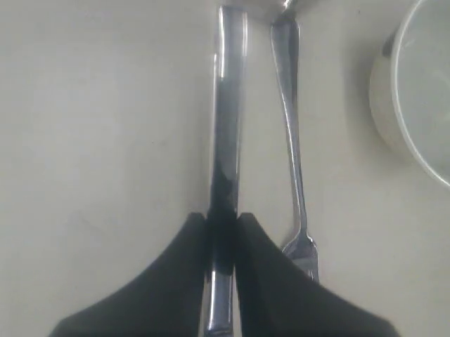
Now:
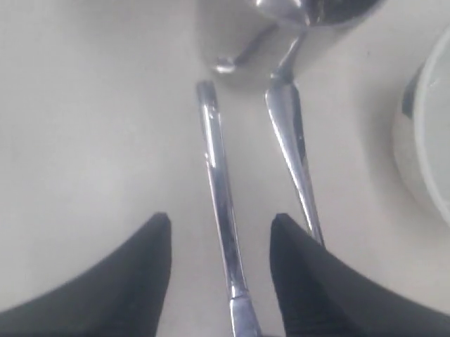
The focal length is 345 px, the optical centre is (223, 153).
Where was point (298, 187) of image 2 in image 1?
[287, 114]
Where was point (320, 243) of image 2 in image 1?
[298, 161]
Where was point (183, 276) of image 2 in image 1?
[181, 173]
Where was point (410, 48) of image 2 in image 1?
[392, 13]
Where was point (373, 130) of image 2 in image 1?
[353, 77]
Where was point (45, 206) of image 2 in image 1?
[67, 93]
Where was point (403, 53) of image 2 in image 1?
[386, 17]
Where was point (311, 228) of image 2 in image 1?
[291, 149]
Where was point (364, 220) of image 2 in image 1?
[335, 149]
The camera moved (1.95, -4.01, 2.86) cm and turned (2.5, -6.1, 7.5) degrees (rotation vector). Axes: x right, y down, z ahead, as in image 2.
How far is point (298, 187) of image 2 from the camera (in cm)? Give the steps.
In image 1: (287, 114)
Lens distortion: small
Without the rotation = (287, 114) rotated by (-2.5, 6.1, -7.5) degrees = (321, 118)
Shift in y = 118 - 187 = -69 px
Pixels from centre = 118 - 153 = -35 px
Depth = (focal length * move down - pixels from centre * move ahead) / shift = (345 * (-4.01) - (-35) * 2.86) / (-69) = (-1383.45 - (-100.1)) / (-69) = -1283.35 / (-69) = 18.6 cm
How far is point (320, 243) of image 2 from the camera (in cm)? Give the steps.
In image 1: (298, 161)
Lens distortion: small
Without the rotation = (298, 161) rotated by (-2.5, 6.1, -7.5) degrees = (339, 164)
Shift in y = 164 - 243 = -79 px
Pixels from centre = 164 - 153 = 11 px
Depth = (focal length * move down - pixels from centre * move ahead) / shift = (345 * (-4.01) - 11 * 2.86) / (-79) = (-1383.45 - 31.46) / (-79) = -1414.91 / (-79) = 17.9 cm
